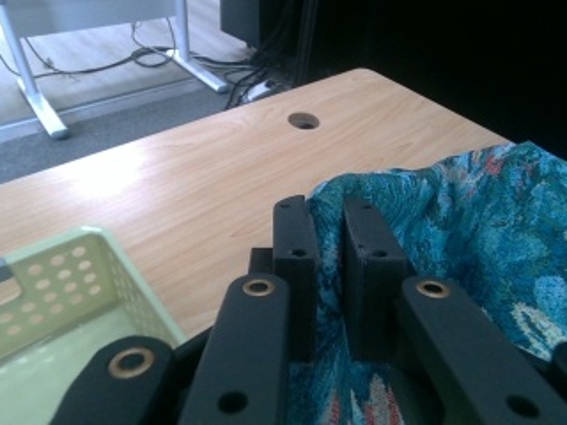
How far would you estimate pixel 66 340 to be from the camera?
1.000 ft

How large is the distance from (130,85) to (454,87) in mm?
1459

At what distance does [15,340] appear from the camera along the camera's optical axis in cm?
29.1

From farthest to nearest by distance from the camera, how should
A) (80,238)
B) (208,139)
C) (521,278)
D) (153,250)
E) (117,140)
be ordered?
(117,140), (208,139), (153,250), (80,238), (521,278)

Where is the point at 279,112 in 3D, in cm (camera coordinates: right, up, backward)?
(-0.7, 15.6, -60.0)

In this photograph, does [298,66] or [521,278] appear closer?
[521,278]

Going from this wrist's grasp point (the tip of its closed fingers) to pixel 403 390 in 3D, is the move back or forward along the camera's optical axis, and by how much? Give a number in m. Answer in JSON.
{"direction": "back", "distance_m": 0.044}

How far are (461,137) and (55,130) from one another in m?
1.479

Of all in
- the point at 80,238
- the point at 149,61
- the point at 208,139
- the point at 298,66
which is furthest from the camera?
the point at 149,61

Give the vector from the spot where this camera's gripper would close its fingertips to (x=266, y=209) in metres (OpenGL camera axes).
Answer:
(-0.030, 0.010, -0.326)

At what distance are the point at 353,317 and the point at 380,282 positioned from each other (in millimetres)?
11

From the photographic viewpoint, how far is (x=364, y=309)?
0.079 metres

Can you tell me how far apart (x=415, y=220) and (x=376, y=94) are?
571mm

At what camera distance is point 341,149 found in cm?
54.3

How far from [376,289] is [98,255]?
275 mm

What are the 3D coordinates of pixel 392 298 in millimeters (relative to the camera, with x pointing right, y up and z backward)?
(22, -17, -77)

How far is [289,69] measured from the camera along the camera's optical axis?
1.928m

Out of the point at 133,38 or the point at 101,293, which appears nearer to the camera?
the point at 101,293

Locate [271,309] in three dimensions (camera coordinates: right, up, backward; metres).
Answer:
(-0.002, -0.017, -0.066)

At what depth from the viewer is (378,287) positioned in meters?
0.078

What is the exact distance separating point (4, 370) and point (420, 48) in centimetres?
142.5

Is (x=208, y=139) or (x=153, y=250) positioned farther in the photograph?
(x=208, y=139)

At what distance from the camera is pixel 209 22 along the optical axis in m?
2.603

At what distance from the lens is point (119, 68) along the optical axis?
1.979m

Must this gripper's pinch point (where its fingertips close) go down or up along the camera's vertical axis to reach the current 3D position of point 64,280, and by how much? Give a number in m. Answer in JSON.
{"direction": "down", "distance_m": 0.045}

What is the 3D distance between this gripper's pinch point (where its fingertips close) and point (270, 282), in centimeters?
4.2

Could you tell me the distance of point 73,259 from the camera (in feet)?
0.943
